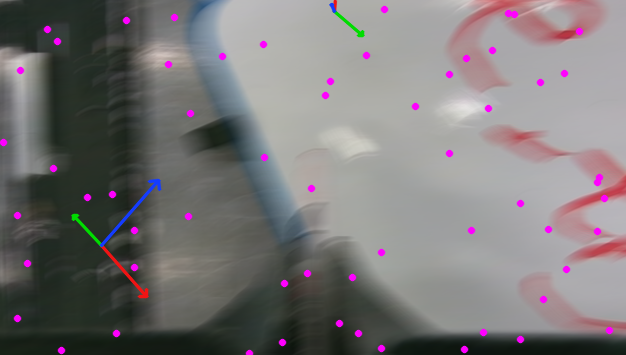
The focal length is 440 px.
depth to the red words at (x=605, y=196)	6.6 inches.
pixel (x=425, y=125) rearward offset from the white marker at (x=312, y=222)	1.7 inches.
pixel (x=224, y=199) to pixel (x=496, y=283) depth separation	2.8 inches.
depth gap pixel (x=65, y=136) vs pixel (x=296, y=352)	6.1 inches.
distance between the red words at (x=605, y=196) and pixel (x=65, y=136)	10.8 inches.
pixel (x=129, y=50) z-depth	10.4 inches.
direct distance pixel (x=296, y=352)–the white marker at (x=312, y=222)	2.2 inches.
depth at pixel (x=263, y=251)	10.8 inches.
